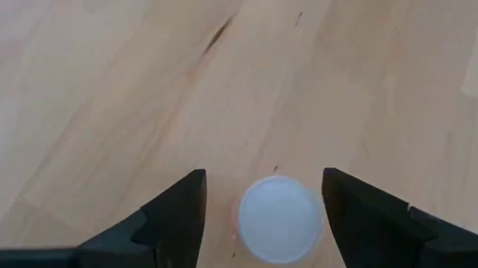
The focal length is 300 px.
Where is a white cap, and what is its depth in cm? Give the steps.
Pixel: (281, 213)
Edge pixels: (250, 249), (308, 191)
Size in the image = √((308 − 250)² + (249 − 191)²) = 82 px
Real size ≈ 2.5 cm
Depth = focal length × real size / size in the image = 300 × 2.5 / 82 = 9.1 cm
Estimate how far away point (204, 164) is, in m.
0.154
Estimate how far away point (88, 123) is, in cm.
15.4
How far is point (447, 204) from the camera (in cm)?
16.1
